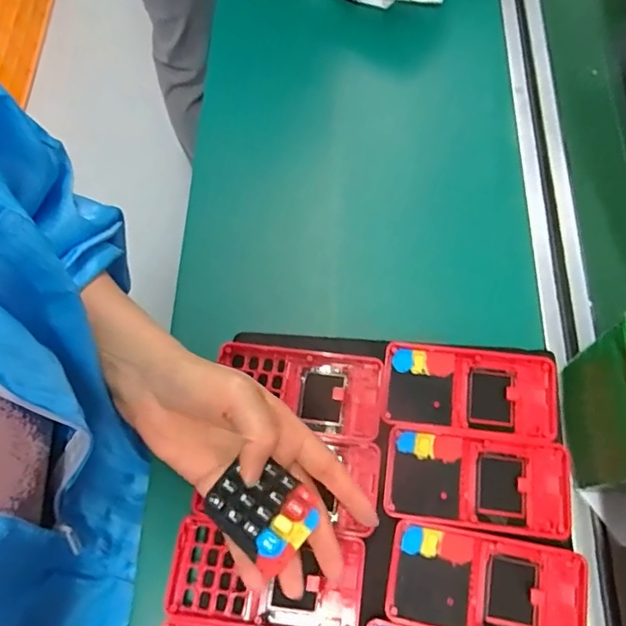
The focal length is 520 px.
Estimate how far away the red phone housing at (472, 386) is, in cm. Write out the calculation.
Opposite edges: (386, 383), (558, 399)
Real span ≈ 12.5 cm
Apparent span = √((558 - 386)² + (399 - 383)²) = 173 px
Depth = focal length · real span / apparent span = 520 · 12.5 / 173 = 37.6 cm
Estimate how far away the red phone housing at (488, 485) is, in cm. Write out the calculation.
Opposite edges: (384, 476), (570, 497)
Real span ≈ 12.8 cm
Apparent span = √((570 - 384)² + (497 - 476)²) = 187 px
Depth = focal length · real span / apparent span = 520 · 12.8 / 187 = 35.6 cm
